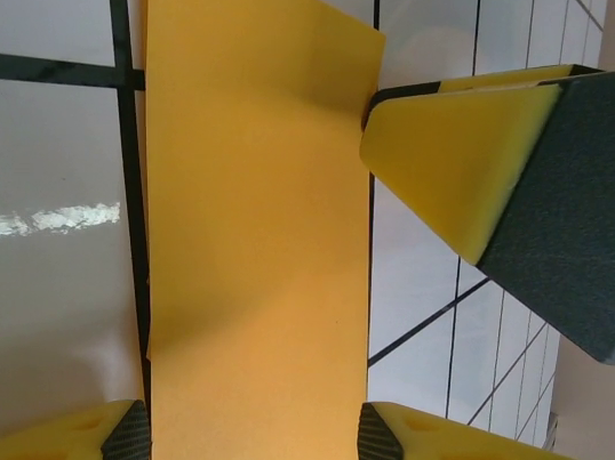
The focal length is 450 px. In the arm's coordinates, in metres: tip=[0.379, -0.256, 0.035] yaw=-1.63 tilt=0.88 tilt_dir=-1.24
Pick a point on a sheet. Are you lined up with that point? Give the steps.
Sheet: pixel (255, 267)
Going straight down, the gripper lands at: (182, 388)
Error right in the image ≈ 0.024 m
Error up in the image ≈ 0.026 m
Image right, in the arm's axes = (cos(yaw), sin(yaw)) = (cos(-1.63), sin(-1.63)) = (-0.059, -0.998)
Image up, in the arm's axes = (-sin(yaw), cos(yaw)) = (0.998, -0.059)
Move = error right × image right + error up × image up = 0.024 × (-0.059, -0.998) + 0.026 × (0.998, -0.059) = (0.025, -0.025) m
New position = tip + move = (0.379, -0.256) + (0.025, -0.025) = (0.404, -0.281) m
Distance to move = √(0.025² + (-0.025)²) = 0.035 m
Lined up (within 0.02 m)? 0.035 ≥ 0.02, so no
